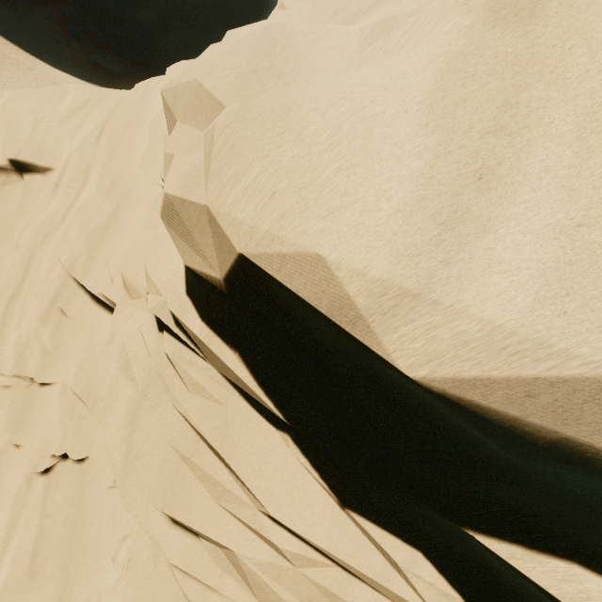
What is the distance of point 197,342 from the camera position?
410cm

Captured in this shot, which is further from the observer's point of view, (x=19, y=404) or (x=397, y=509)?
(x=19, y=404)

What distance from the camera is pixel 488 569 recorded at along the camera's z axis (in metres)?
3.00

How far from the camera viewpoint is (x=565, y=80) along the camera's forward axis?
1.48 m

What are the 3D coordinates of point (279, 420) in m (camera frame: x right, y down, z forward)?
(-0.27, 1.53, 3.84)

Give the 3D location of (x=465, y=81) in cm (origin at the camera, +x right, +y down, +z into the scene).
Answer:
(91, -121, 166)

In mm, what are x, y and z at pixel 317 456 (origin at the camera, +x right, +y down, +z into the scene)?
(200, 1889, 3652)

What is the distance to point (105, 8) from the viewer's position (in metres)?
27.8

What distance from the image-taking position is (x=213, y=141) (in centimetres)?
261

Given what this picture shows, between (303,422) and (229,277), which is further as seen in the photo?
(303,422)

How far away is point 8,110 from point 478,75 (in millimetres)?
15806

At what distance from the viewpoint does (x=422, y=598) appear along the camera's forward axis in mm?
3426

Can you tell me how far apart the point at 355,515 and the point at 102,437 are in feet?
22.8

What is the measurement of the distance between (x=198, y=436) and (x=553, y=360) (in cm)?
432

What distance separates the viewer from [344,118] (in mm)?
1909

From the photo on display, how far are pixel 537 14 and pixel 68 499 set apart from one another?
34.6 ft

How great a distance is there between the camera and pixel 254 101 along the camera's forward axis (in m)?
2.62

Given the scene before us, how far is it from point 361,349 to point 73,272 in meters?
8.91

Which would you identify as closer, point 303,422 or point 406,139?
point 406,139

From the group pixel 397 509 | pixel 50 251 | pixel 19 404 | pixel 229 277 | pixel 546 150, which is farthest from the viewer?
pixel 50 251

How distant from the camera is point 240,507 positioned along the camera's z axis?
399 centimetres

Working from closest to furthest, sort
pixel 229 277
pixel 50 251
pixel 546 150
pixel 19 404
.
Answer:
pixel 546 150 → pixel 229 277 → pixel 19 404 → pixel 50 251

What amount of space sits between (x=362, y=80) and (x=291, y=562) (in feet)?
17.3
